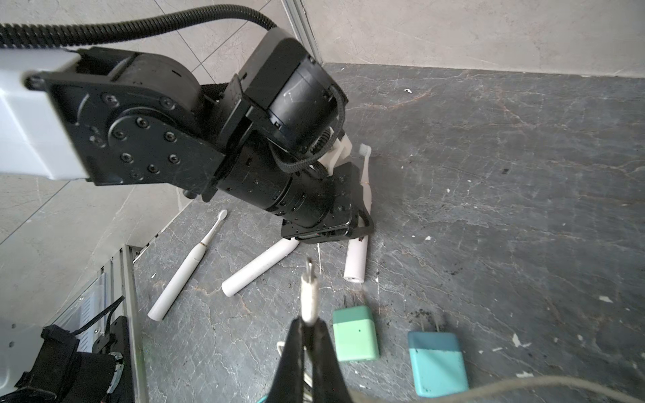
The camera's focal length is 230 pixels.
In the gripper's frame of reference, is the green charger at (354, 330) up or down from the jaws' axis, and how much? Answer: 4.9 inches down.
Is the green charger at (354, 330) still farther away than 2 inches along the line the tool tip is pointing? Answer: Yes.
left or right of the gripper, the green charger at (354, 330)? Answer: Right.
